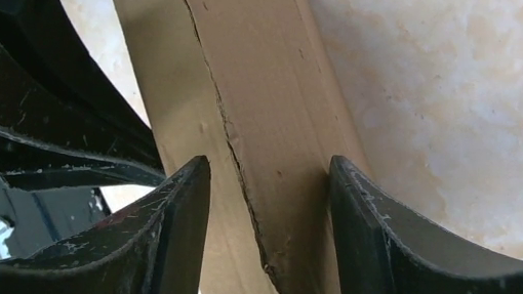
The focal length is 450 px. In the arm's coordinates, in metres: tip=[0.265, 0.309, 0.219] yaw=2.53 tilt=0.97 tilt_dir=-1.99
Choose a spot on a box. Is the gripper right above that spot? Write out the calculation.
Box: pixel (243, 97)
Going straight down, the gripper lands at: (269, 166)
Offset right in the image ≈ -0.007 m
Offset up in the image ≈ 0.023 m
Image right, in the arm's axes = (cos(yaw), sin(yaw)) = (cos(2.53), sin(2.53)) = (-0.819, 0.574)
Image up, in the arm's axes = (-sin(yaw), cos(yaw)) = (-0.574, -0.819)
Move = offset right * image right + offset up * image up = -0.007 * (-0.819, 0.574) + 0.023 * (-0.574, -0.819) = (-0.007, -0.023) m
Goal = tip + move = (0.265, 0.309) + (-0.007, -0.023) = (0.258, 0.286) m
Length of the move = sqrt((-0.007)^2 + (-0.023)^2) = 0.024 m
Lined up (within 0.02 m)? 0.024 >= 0.02, so no
